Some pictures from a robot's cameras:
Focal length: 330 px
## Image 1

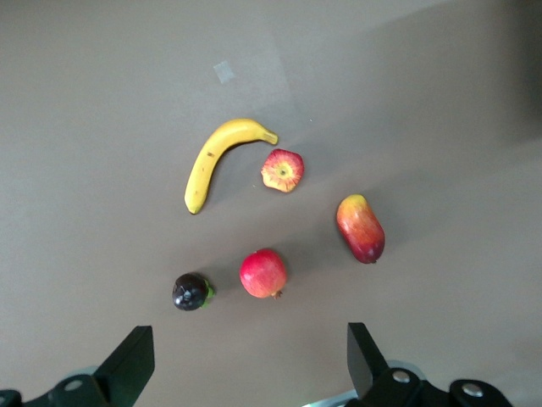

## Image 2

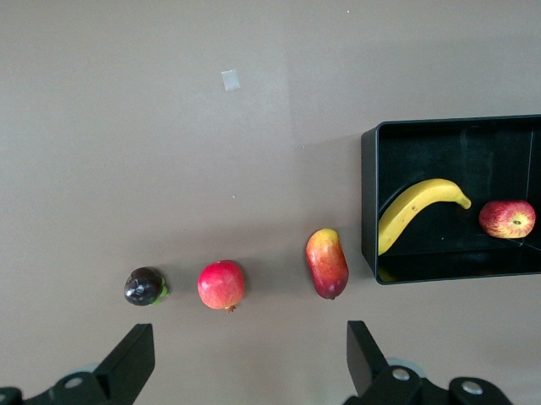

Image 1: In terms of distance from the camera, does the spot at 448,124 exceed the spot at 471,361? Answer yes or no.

no

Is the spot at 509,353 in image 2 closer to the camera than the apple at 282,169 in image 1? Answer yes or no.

no

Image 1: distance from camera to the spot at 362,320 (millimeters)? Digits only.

618

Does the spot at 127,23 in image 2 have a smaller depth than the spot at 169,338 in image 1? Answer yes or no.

yes

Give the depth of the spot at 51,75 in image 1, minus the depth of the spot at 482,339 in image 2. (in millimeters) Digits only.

-110

